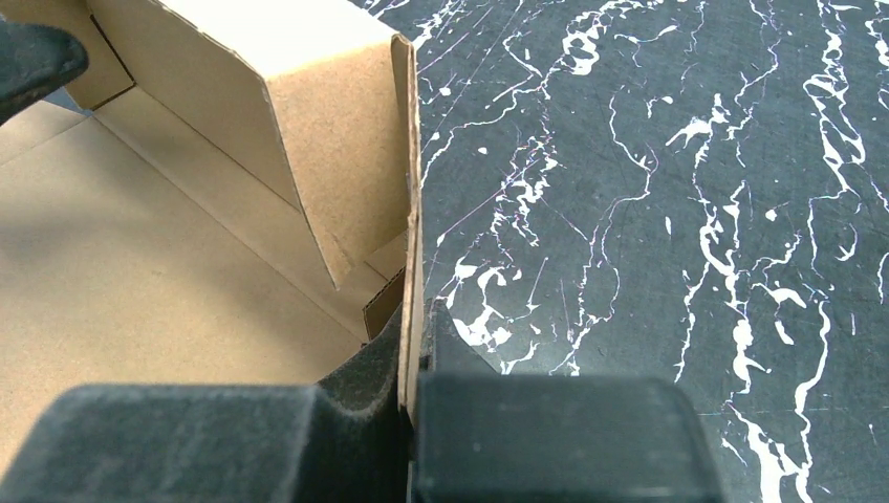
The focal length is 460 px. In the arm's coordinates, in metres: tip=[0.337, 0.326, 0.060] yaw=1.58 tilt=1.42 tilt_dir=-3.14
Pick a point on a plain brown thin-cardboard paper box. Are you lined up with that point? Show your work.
Plain brown thin-cardboard paper box: pixel (211, 201)
Going straight down, the gripper lands at: (420, 354)
Error right in the picture: about -0.098 m
Error up in the picture: about 0.071 m
Picture right, in the arm's axes = (cos(yaw), sin(yaw)) = (cos(1.58), sin(1.58)) = (-0.009, 1.000)
Picture up, in the arm's axes = (-sin(yaw), cos(yaw)) = (-1.000, -0.009)
Move = error right * picture right + error up * picture up = -0.098 * (-0.009, 1.000) + 0.071 * (-1.000, -0.009) = (-0.070, -0.099) m
Goal = tip + move = (0.337, 0.326) + (-0.070, -0.099) = (0.267, 0.227) m
Length of the move = sqrt((-0.070)^2 + (-0.099)^2) = 0.121 m
Lined up (within 0.02 m)? 0.121 >= 0.02, so no
